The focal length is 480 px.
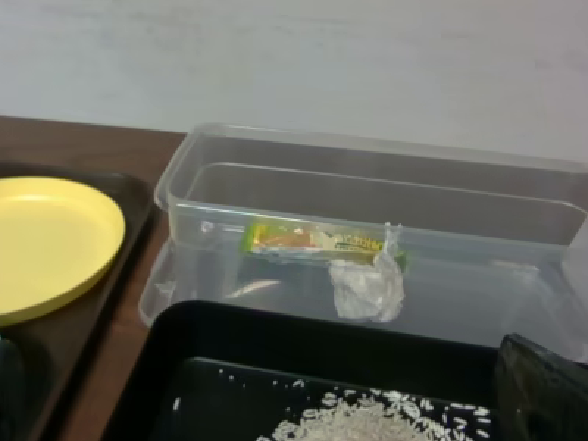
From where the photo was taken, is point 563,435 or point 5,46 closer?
point 563,435

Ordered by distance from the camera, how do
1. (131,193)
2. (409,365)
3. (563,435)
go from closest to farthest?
1. (563,435)
2. (409,365)
3. (131,193)

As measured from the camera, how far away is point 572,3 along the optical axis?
0.51 m

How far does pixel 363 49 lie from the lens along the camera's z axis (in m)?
0.54

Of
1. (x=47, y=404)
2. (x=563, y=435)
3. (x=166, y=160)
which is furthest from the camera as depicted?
(x=166, y=160)

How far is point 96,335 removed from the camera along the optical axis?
0.988 ft

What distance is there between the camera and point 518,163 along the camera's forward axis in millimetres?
385

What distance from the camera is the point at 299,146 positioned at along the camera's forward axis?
374 mm

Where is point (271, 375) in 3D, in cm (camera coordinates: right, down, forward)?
(-1.5, 9.4, 29.3)

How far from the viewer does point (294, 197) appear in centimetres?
39.3

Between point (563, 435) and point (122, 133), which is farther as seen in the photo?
point (122, 133)

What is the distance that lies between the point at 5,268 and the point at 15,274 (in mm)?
11

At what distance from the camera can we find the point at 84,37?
0.54m

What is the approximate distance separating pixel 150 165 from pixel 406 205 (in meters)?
0.28

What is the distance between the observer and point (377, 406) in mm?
284

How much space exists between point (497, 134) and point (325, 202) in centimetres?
30.5

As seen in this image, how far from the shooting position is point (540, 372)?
8.0 centimetres

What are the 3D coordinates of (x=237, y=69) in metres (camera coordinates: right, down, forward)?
(-0.068, -0.178, 0.554)

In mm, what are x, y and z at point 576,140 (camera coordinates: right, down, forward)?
(333, -96, 593)

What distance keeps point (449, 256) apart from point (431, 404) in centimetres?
8.7

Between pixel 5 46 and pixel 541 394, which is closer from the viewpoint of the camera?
pixel 541 394

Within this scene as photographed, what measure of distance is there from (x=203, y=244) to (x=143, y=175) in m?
0.24

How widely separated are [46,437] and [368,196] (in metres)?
0.28
